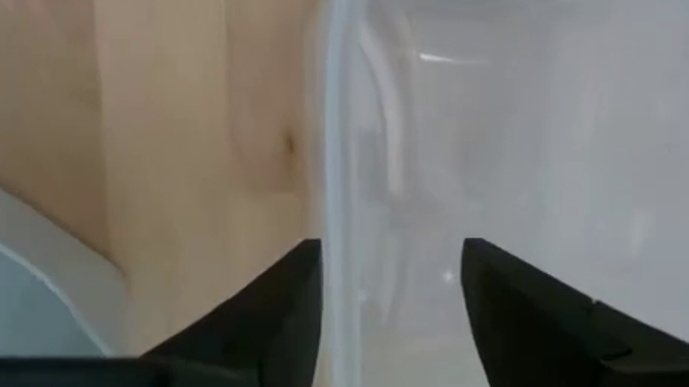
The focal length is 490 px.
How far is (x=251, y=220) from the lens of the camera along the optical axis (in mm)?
203

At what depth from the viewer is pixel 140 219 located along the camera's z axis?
0.627 ft

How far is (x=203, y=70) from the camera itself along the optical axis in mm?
187

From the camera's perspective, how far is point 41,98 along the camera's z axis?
0.571ft

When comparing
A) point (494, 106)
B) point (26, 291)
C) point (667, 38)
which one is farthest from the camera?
point (667, 38)

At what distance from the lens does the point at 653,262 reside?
0.27 meters

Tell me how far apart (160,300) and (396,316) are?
0.338ft

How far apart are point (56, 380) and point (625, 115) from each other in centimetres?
26.7

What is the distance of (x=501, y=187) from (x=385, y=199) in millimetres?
57

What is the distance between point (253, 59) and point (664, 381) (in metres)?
0.17

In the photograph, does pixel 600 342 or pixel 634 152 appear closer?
pixel 600 342

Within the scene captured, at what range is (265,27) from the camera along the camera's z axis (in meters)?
0.19

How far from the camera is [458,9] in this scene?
205 mm

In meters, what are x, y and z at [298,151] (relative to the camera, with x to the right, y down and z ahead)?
(-0.019, -0.018, 0.203)

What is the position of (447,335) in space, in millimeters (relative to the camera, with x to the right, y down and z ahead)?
(49, 68, 237)

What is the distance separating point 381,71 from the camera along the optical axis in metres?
0.20

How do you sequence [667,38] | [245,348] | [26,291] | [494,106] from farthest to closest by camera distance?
[667,38], [494,106], [26,291], [245,348]

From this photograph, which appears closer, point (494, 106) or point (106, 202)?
point (106, 202)

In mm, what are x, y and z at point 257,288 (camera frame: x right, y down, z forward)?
(-14, 15, 79)

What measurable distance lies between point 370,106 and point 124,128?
97 mm

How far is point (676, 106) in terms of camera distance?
0.25 metres

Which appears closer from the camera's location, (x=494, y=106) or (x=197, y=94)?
(x=197, y=94)

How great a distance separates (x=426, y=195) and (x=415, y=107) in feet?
0.13
